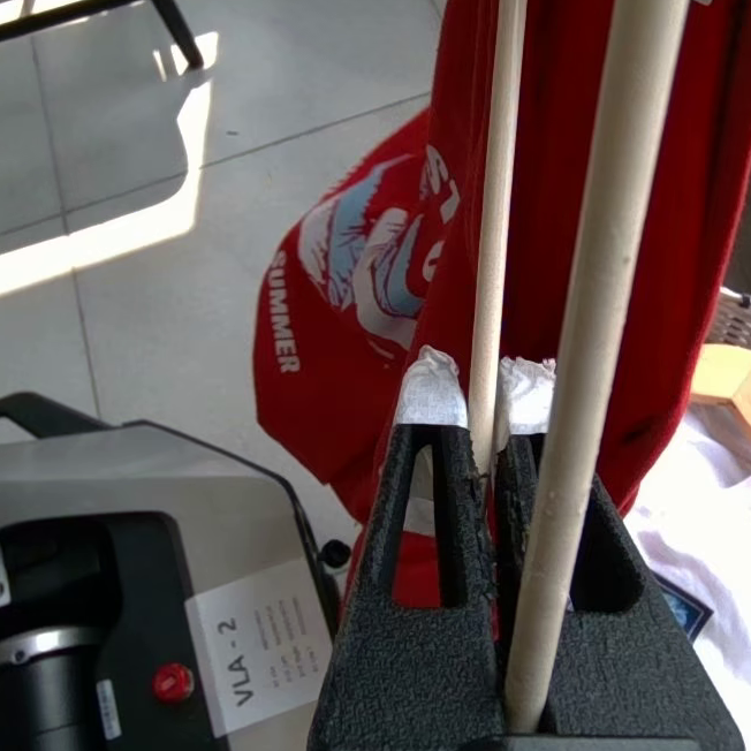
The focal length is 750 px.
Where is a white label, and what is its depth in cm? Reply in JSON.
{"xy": [258, 630], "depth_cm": 55.2}
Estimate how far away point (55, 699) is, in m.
0.59
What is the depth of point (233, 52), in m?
1.16
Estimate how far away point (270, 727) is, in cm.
52.7
